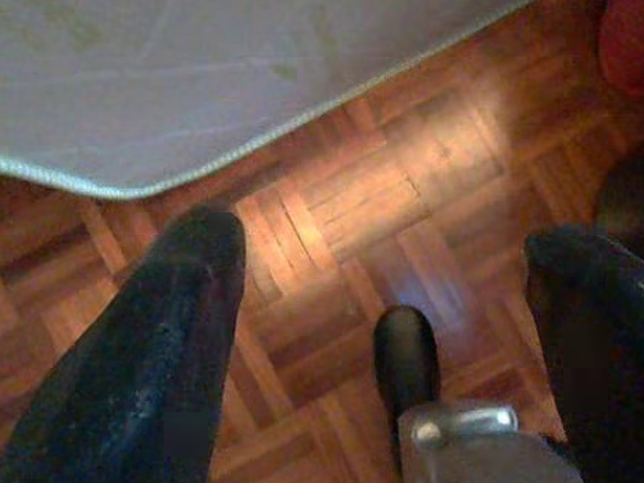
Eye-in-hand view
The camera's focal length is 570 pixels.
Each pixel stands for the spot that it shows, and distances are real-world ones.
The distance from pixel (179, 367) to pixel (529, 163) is 656 millimetres.
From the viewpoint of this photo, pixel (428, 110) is 666 millimetres away.
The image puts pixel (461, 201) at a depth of 664 millimetres.
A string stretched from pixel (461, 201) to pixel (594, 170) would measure 163 millimetres.
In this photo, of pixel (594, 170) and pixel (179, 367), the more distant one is pixel (594, 170).
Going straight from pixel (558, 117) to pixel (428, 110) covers 156 millimetres.
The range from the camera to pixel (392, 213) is 671 millimetres.
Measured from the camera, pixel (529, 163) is 656 millimetres away.
